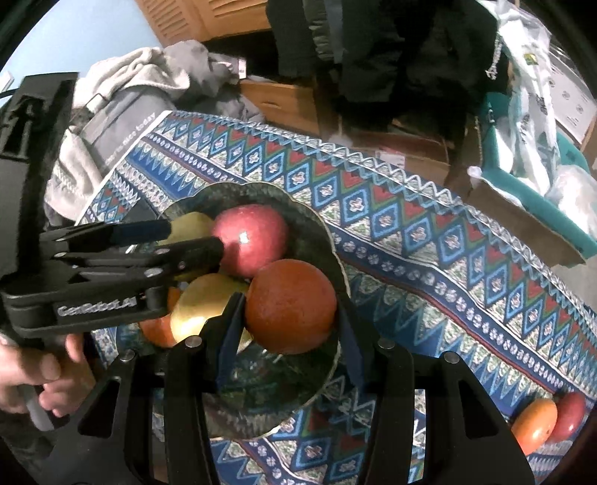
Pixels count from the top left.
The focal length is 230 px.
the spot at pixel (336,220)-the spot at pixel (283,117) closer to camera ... spot at pixel (336,220)
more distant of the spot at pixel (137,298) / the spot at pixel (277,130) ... spot at pixel (277,130)
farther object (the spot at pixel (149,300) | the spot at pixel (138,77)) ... spot at pixel (138,77)
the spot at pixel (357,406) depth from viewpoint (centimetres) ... 13
